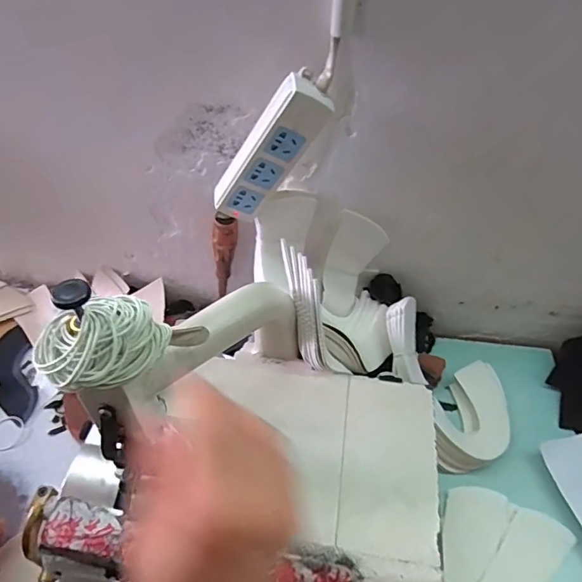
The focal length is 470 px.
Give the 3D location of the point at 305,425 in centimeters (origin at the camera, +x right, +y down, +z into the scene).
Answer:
(1.4, 13.0, 46.0)

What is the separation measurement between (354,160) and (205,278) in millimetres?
314

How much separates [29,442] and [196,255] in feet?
1.09

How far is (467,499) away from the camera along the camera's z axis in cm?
55.8

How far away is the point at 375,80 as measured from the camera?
47.2cm

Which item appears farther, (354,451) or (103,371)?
(354,451)

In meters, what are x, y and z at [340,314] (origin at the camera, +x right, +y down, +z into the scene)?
(0.067, 0.031, 0.638)

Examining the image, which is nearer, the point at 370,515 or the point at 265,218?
the point at 370,515

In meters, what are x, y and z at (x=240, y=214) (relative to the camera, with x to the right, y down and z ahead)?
(-0.058, -0.089, 0.549)

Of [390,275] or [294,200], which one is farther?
[390,275]

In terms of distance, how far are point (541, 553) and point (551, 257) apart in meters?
0.34

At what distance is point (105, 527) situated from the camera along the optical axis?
1.354 feet

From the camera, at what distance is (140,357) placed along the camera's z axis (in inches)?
12.96

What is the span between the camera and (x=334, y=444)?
0.46 meters

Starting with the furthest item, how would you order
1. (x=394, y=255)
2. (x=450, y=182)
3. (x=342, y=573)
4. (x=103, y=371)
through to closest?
(x=394, y=255) > (x=450, y=182) > (x=342, y=573) > (x=103, y=371)

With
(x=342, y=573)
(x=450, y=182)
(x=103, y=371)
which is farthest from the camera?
(x=450, y=182)

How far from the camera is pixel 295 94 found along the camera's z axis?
0.44 meters

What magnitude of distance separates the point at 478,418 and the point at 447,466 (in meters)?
0.08

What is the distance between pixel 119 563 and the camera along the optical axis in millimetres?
399

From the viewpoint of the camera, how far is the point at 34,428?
2.054 feet

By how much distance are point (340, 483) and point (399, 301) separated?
254mm

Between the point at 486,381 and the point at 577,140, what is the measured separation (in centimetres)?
32.9

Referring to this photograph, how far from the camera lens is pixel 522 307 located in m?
0.67
